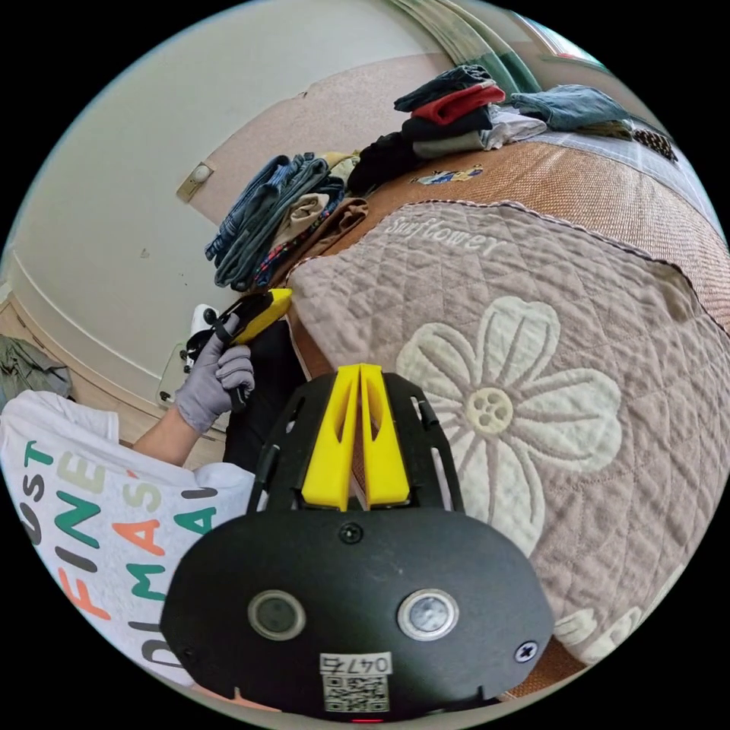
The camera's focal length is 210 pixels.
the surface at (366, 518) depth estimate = 4.8 centimetres.
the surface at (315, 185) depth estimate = 36.9 centimetres.
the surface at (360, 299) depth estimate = 25.1 centimetres.
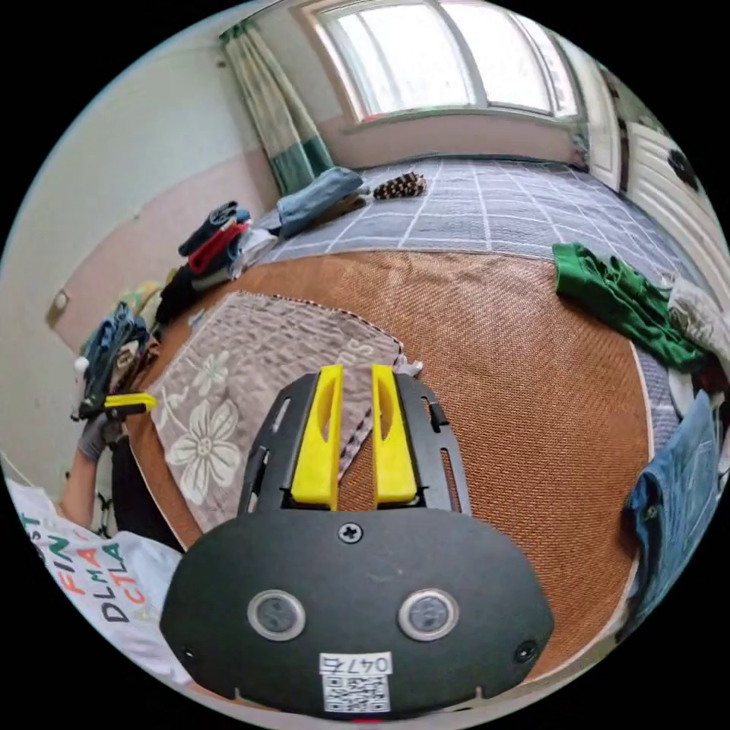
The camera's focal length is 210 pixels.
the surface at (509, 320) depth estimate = 26.6 centimetres.
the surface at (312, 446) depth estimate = 7.4 centimetres.
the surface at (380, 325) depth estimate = 32.4 centimetres.
